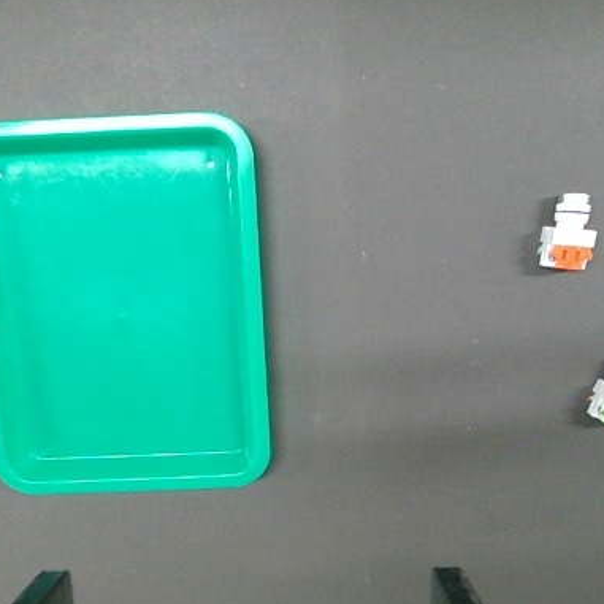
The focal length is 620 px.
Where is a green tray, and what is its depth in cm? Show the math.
Position in the image: (103, 232)
Edge pixels: (93, 119), (113, 491)
Size in pixels = √((113 − 93)² + (491 − 119)²) = 373 px
True size ≈ 33.2 cm
Distance from the camera = focal length × true size / size in pixels = 620 × 33.2 / 373 = 55.2 cm
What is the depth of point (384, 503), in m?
0.621
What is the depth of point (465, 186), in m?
0.535
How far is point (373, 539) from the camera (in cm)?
63.2
